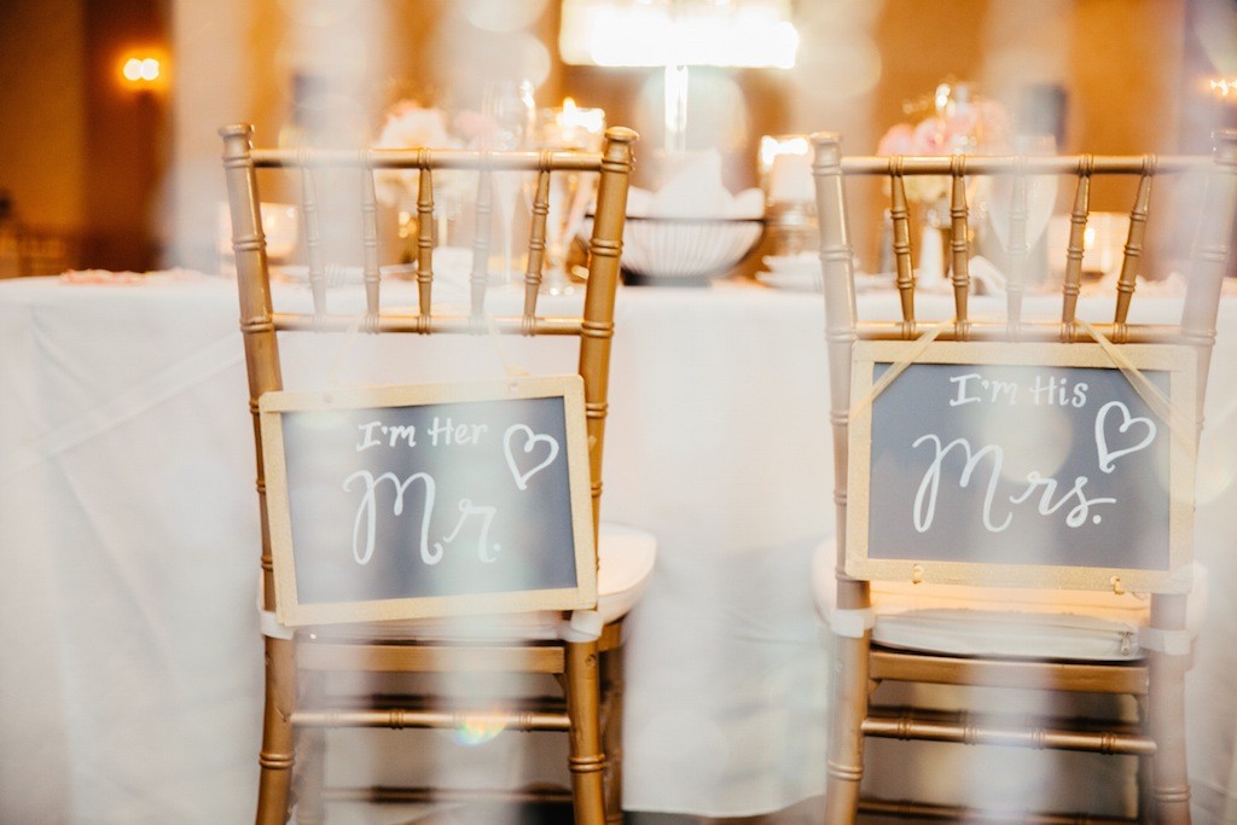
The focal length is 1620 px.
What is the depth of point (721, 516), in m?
1.708
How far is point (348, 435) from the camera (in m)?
1.418
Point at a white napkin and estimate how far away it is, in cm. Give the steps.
Position in the image: (696, 193)
Endpoints: (627, 196), (762, 192)
Apparent size = sqrt((762 - 627)^2 + (196 - 192)^2) = 135 px
Real size ≈ 14.8 cm
Depth = focal length * real size / apparent size = 1620 * 14.8 / 135 = 177.6 cm
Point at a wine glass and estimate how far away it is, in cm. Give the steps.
Position in the image: (506, 137)
Endpoints: (504, 282), (509, 82)
Apparent size = sqrt((509 - 504)^2 + (282 - 82)^2) = 200 px
Real size ≈ 24.8 cm
Depth = focal length * real size / apparent size = 1620 * 24.8 / 200 = 200.9 cm
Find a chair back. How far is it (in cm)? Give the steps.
Position in the image: (428, 311)
Endpoints: (239, 269), (617, 266)
Apparent size = sqrt((617 - 239)^2 + (269 - 266)^2) = 378 px
Real size ≈ 33.5 cm
Depth = focal length * real size / apparent size = 1620 * 33.5 / 378 = 143.6 cm
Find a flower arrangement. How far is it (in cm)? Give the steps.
Position in the image: (946, 133)
Endpoints: (878, 154), (994, 100)
Apparent size = sqrt((994 - 878)^2 + (154 - 100)^2) = 128 px
Real size ≈ 15.6 cm
Depth = focal length * real size / apparent size = 1620 * 15.6 / 128 = 197.4 cm
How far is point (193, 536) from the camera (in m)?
1.704
